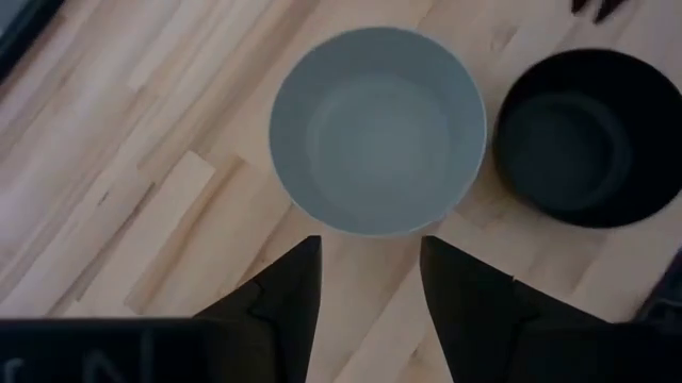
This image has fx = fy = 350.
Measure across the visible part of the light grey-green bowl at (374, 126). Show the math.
Physical size ≈ 16.7 cm
Edges: (270, 130), (485, 130)
Size in pixels = 485 - 270 = 215 px
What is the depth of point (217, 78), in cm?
39.7
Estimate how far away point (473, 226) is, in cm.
35.5
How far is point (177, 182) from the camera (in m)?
0.385
